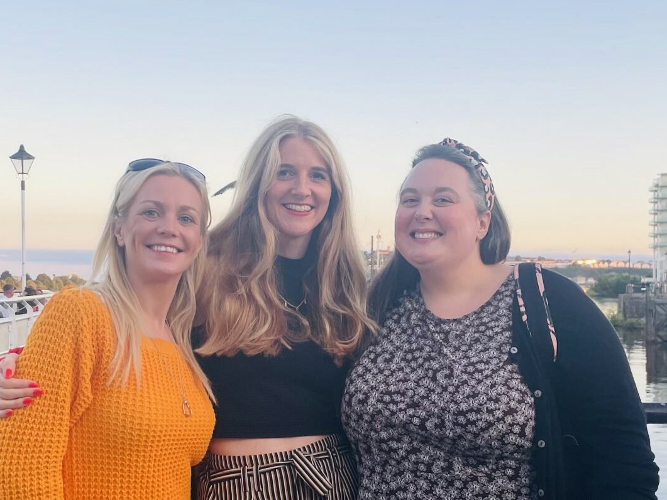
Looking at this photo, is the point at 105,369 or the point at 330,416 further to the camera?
the point at 330,416

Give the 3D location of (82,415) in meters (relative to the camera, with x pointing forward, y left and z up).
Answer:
(2.08, 0.66, -0.43)

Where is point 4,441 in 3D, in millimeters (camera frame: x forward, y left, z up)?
(1930, 806, -469)

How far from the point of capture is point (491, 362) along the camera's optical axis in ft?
7.77

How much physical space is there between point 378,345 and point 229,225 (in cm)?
76

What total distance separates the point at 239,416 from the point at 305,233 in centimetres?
75

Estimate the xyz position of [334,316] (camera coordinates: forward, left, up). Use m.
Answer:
(2.75, 0.00, -0.23)

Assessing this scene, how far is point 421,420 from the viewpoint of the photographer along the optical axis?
2344 millimetres

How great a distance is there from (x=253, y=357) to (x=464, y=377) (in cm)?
68

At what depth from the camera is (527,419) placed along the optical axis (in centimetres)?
229

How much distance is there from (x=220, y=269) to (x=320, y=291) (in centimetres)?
37

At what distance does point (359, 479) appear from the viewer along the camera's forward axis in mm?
2575

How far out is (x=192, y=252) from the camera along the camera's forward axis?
2.34 metres

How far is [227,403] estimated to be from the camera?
2.51 m

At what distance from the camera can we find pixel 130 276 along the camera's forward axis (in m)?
2.34

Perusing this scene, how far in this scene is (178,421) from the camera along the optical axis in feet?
7.14

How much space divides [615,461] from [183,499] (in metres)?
1.21

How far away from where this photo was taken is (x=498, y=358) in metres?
2.37

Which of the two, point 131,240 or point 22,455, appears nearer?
point 22,455

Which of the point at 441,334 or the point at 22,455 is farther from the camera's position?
the point at 441,334

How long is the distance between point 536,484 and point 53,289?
26.4 meters
